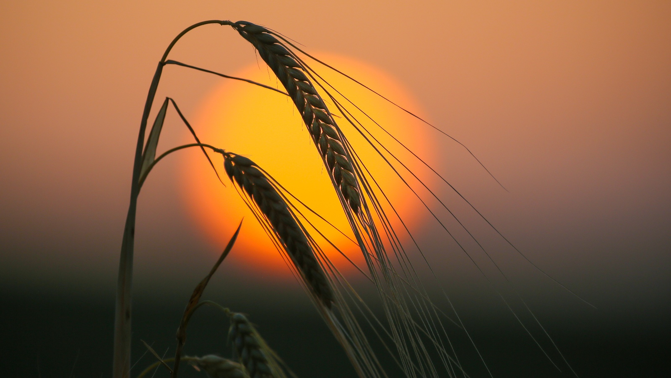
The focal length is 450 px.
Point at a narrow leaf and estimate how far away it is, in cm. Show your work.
Position in the image: (154, 139)
Opposite edges: (141, 176), (166, 98)
Size in pixels = √((166 − 141)² + (176 − 98)²) = 82 px
Actual size ≈ 3.8 cm
Depth = focal length × actual size / size in pixels = 450 × 3.8 / 82 = 20.9 cm
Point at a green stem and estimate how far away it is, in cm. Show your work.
Position in the image: (172, 151)
Opposite edges: (139, 179), (221, 148)
Size in pixels = √((221 − 139)² + (179 − 148)²) = 88 px
Actual size ≈ 3.6 cm
Depth = focal length × actual size / size in pixels = 450 × 3.6 / 88 = 18.4 cm
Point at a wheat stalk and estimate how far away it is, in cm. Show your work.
Position in the image: (308, 109)
Opposite edges: (253, 23), (360, 205)
Size in pixels = √((360 − 253)² + (205 − 23)²) = 211 px
Actual size ≈ 8.8 cm
Depth = focal length × actual size / size in pixels = 450 × 8.8 / 211 = 18.8 cm
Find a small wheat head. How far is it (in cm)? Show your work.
Position in the image: (280, 222)
Opposite edges: (230, 153), (332, 302)
Size in pixels = √((332 − 230)² + (302 − 153)²) = 181 px
Actual size ≈ 7.4 cm
Depth = focal length × actual size / size in pixels = 450 × 7.4 / 181 = 18.4 cm
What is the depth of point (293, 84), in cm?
19.0
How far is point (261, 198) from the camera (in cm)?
18.6
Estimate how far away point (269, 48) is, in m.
0.190
